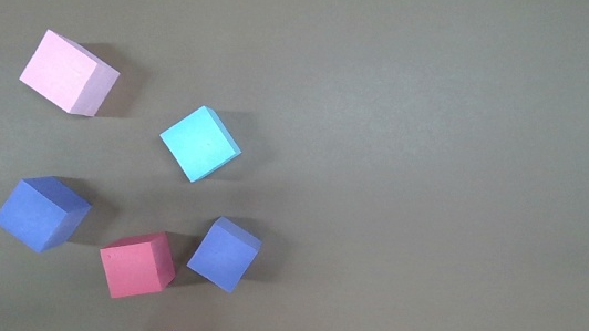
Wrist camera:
If the camera were centred on the purple cube located at column 227, row 251 and should pan to centre the pink block located at column 62, row 71, which pan direction would be an error, right or left?
(1) left (2) right
2
With a horizontal ruler's zero at the left edge of the photo, which has the larger reading, the purple cube located at column 227, row 251 or the red block located at column 138, row 266?
(1) the red block (2) the purple cube
2
Ranked by vertical place in the image, with rank 1 nearest the top edge, which of the red block located at column 138, row 266 or the pink block located at column 62, row 71 has the higher-numbered rank?
(1) the pink block (2) the red block
2
Is the right half of the image free of the pink block located at column 62, row 71?
(1) yes (2) no
1
